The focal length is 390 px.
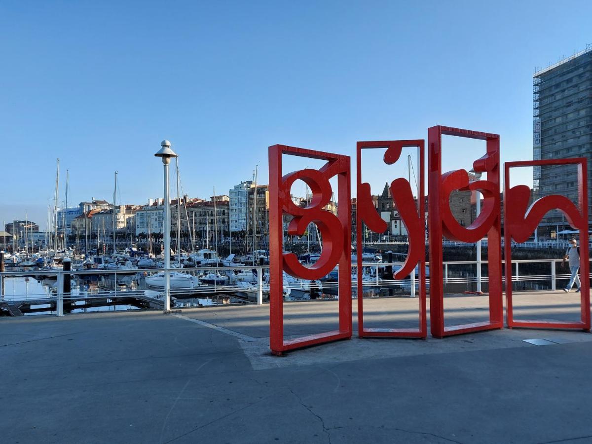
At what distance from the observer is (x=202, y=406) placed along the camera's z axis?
4238 millimetres

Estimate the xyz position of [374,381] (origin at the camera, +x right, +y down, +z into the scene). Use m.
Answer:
(1.00, 2.05, 5.00)

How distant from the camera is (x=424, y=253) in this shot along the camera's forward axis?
7.27 m

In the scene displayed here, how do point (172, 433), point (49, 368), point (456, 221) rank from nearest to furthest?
point (172, 433) → point (49, 368) → point (456, 221)

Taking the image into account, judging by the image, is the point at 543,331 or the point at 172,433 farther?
the point at 543,331

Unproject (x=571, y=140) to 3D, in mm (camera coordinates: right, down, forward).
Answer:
(55421, -16423, 78375)

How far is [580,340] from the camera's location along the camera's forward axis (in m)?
7.10

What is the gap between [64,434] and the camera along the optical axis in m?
3.64

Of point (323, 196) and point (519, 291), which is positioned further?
point (519, 291)

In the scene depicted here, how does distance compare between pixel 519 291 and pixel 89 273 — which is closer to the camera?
pixel 89 273

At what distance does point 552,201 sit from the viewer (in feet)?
26.2

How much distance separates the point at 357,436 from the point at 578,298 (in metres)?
11.7

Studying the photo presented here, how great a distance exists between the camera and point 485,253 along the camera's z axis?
212ft

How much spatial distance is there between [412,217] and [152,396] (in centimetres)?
521

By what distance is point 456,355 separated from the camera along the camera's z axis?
20.3 ft

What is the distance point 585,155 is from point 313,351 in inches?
3449

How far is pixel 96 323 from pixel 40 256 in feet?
246

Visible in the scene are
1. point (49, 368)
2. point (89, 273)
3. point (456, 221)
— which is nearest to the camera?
point (49, 368)

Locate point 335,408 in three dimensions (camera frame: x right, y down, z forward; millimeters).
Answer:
(422, 2009, 4191)

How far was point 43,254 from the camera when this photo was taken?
7038 cm

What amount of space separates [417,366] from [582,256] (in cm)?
492

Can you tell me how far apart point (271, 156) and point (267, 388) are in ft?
11.7

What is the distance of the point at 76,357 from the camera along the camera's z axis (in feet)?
20.0
